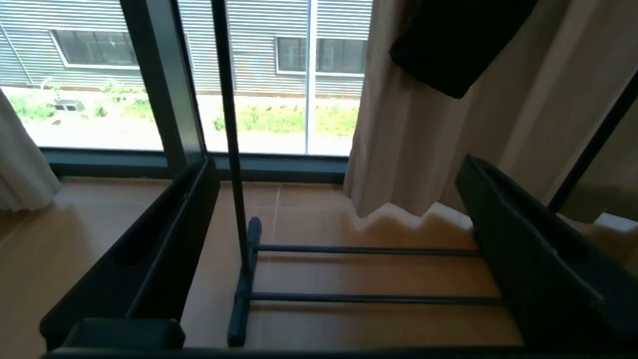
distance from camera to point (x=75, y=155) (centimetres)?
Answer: 132.6 centimetres
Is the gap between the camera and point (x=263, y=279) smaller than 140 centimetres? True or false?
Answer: true
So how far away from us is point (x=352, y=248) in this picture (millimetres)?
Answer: 1111 millimetres
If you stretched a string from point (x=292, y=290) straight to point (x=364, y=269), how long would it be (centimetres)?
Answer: 24.8 centimetres
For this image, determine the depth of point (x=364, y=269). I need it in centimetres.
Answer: 108.3 centimetres
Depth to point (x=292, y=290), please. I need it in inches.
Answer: 40.0 inches
